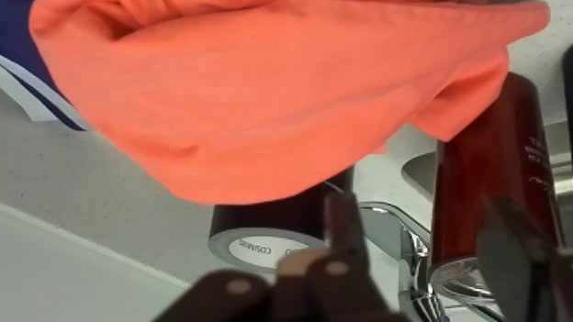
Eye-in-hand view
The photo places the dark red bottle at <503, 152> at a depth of 0.435 m.
